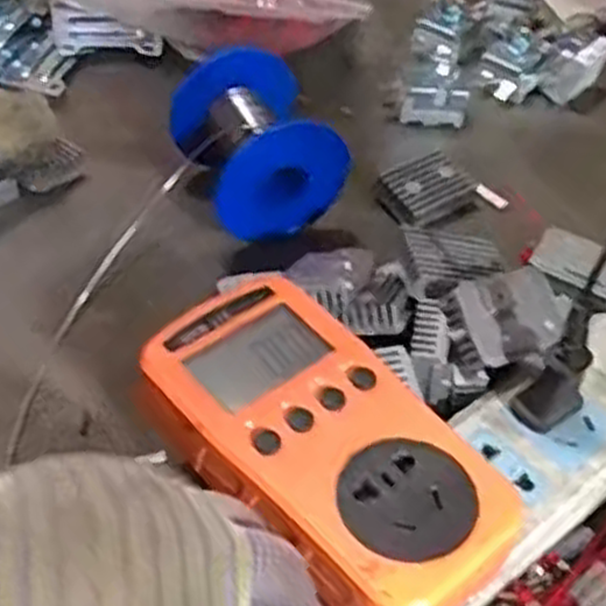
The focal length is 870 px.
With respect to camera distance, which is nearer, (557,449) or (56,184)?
(557,449)

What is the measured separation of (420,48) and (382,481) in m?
0.355

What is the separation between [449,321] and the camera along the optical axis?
1.093 feet

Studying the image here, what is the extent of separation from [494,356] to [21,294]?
20.5 cm

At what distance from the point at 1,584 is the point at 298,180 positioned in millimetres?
246

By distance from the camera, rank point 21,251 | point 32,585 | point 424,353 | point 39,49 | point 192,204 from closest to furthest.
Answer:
point 32,585, point 424,353, point 21,251, point 192,204, point 39,49

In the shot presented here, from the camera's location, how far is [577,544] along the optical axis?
316 millimetres

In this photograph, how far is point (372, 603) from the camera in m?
0.237

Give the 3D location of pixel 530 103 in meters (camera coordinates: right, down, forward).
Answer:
(0.134, -0.117, 0.522)

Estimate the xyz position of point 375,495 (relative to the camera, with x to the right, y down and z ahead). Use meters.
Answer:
(0.022, 0.058, 0.258)

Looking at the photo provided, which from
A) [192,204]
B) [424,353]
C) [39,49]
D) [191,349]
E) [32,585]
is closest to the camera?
[32,585]

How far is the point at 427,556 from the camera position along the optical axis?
244 mm

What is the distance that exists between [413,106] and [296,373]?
0.830 feet

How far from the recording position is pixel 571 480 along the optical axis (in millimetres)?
308

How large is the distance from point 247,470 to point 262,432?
13mm

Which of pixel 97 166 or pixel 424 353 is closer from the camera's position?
pixel 424 353

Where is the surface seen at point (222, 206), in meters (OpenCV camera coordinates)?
(-0.036, -0.043, 0.389)

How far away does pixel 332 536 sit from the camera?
24.5 centimetres

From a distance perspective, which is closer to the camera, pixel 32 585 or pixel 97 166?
pixel 32 585

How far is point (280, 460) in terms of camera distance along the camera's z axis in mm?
263

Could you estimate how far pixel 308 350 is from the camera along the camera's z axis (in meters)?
0.294

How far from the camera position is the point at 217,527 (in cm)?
22.0
